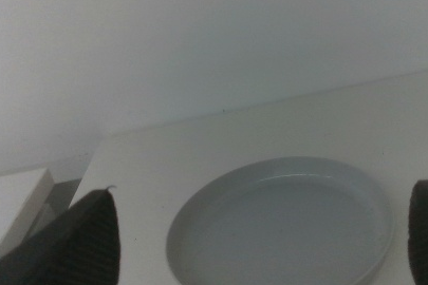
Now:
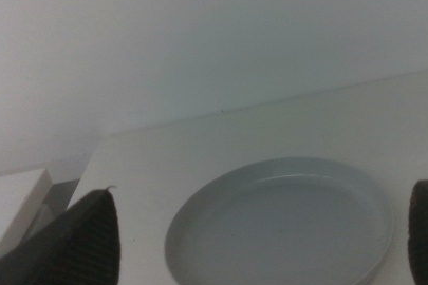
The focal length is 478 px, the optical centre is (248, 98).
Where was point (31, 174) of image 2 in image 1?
[33, 174]
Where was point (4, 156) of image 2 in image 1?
[7, 156]
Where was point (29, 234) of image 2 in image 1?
[30, 234]
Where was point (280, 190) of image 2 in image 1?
[281, 190]
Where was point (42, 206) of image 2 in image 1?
[44, 205]
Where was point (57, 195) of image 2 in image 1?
[59, 195]
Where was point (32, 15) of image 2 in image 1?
[34, 15]
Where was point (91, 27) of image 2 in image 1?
[93, 27]
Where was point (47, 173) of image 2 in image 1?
[48, 173]
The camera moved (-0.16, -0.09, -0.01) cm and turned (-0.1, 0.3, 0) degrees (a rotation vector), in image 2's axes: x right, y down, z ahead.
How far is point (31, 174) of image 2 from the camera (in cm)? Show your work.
Match in image 1: (33, 174)
Lens distortion: small
Corrected for the turn = (33, 174) rotated by (0.1, -0.3, 0) degrees = (30, 173)
Disparity in x = 30 - 31 = -1 px, too small to triangulate
Depth ~ 60.4 cm
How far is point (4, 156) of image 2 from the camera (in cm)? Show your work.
Match in image 1: (7, 156)
Lens distortion: small
Corrected for the turn = (7, 156) rotated by (0.1, -0.3, 0) degrees = (4, 155)
Disparity in y = 155 - 156 = -1 px, too small to triangulate
Depth ~ 66.3 cm
